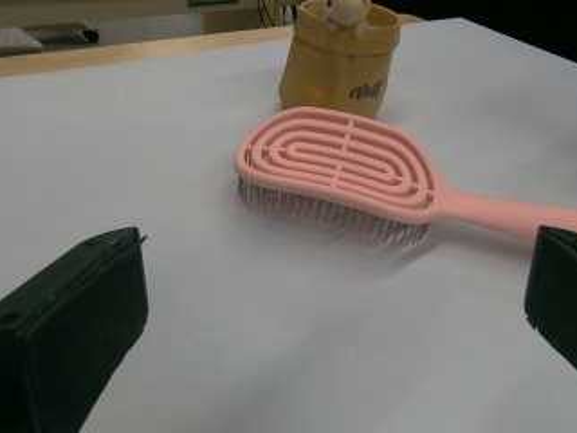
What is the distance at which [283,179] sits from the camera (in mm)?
196

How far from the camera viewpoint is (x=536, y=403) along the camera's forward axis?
0.158m

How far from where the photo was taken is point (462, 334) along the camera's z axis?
0.179 m

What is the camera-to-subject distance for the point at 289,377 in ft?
0.510

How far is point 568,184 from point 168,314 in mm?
295

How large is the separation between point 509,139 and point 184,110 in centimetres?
27.1

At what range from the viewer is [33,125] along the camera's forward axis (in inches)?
10.46

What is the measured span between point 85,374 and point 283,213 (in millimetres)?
166

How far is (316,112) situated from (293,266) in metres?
0.097

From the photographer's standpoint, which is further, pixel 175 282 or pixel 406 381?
pixel 175 282

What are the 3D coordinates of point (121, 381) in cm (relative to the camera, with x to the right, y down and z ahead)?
(-6.3, 6.2, 14.7)

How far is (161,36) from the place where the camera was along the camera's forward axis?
6.745ft

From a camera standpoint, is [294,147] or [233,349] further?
[294,147]

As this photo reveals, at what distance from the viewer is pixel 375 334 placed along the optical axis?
175 millimetres

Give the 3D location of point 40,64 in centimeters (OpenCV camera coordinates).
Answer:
(-23.8, -14.6, 37.6)

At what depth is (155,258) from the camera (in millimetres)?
193

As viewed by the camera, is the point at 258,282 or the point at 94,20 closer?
the point at 258,282
